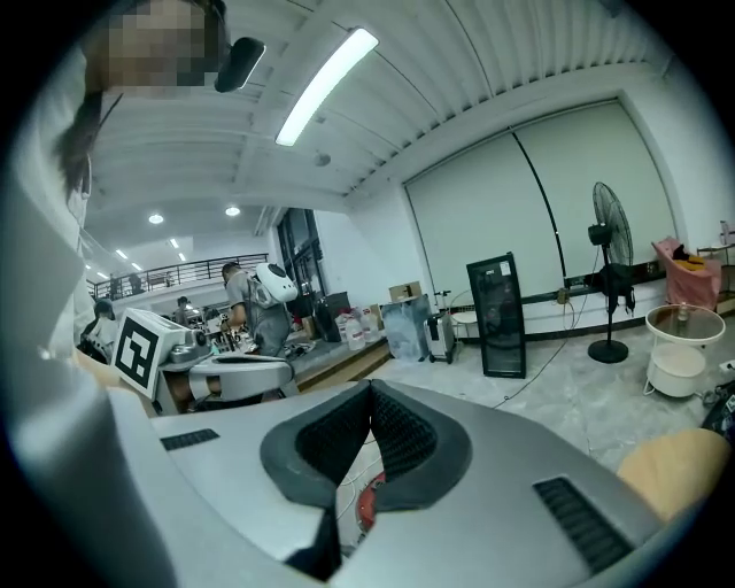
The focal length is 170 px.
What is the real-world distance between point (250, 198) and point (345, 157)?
1.422 m

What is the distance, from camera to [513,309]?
114.6 centimetres

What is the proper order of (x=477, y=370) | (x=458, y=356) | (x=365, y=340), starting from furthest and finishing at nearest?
1. (x=365, y=340)
2. (x=458, y=356)
3. (x=477, y=370)

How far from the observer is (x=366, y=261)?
315.3 cm

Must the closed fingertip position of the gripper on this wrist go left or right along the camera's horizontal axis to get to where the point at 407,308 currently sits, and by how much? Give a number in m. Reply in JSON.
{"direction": "right", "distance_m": 0.460}

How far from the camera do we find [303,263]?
532.1 cm

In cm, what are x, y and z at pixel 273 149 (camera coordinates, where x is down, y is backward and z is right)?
(-172.1, -151.3, -114.0)

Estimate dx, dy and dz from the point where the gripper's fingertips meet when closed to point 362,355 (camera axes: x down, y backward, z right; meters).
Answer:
(0.841, -2.423, -0.124)

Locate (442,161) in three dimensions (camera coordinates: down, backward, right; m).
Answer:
(-1.986, -2.060, 1.053)

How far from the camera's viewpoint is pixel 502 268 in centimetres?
116.2

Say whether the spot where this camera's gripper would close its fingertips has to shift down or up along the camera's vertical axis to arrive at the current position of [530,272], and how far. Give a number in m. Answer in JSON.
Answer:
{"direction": "up", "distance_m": 0.347}

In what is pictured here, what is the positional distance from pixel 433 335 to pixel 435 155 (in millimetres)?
2471

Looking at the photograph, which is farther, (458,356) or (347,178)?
(347,178)

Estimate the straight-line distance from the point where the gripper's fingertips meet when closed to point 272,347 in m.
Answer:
1.500

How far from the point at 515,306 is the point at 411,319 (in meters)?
1.190

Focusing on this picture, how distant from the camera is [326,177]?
2373 millimetres

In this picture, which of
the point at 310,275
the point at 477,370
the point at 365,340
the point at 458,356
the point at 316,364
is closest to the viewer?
the point at 477,370

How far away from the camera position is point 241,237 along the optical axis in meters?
6.110

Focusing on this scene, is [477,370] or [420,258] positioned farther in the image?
[420,258]

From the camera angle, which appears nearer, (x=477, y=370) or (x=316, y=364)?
(x=477, y=370)

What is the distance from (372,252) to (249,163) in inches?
87.67

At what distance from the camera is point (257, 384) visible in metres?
0.135

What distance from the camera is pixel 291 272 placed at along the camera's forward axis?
19.852 ft

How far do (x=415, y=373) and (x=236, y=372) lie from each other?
2033 mm

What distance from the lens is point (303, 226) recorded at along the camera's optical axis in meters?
5.050

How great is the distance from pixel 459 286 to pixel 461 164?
1.766m

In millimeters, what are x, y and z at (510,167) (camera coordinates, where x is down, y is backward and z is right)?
(-1638, -1526, 1764)
